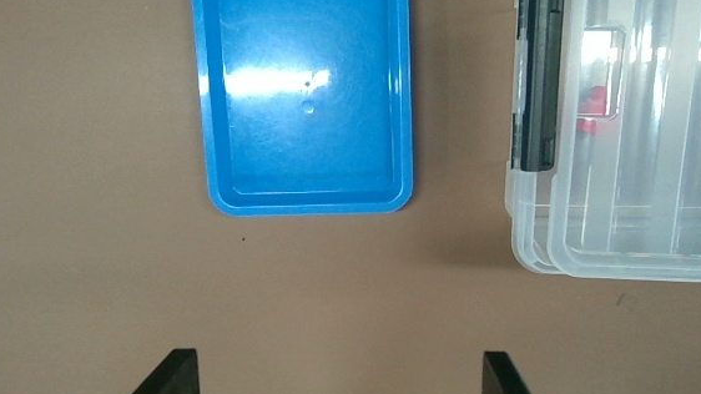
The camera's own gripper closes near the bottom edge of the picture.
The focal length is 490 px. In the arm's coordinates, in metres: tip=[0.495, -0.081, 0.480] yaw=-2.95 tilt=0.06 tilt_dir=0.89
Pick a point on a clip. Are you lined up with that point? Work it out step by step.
Clip: pixel (543, 72)
Where the gripper would land: (380, 199)
Error right in the picture ≈ 0.157 m
Error up in the picture ≈ 0.136 m
Picture right, in the arm's axes = (cos(yaw), sin(yaw)) = (cos(-2.95), sin(-2.95)) = (-0.982, -0.190)
Picture up, in the arm's axes = (-sin(yaw), cos(yaw)) = (0.190, -0.982)
Move = error right * picture right + error up * picture up = 0.157 * (-0.982, -0.190) + 0.136 * (0.190, -0.982) = (-0.128, -0.163) m
New position = tip + move = (0.495, -0.081) + (-0.128, -0.163) = (0.367, -0.244) m
Length of the move = sqrt((-0.128)^2 + (-0.163)^2) = 0.207 m
Lined up (within 0.02 m)? 0.207 >= 0.02, so no
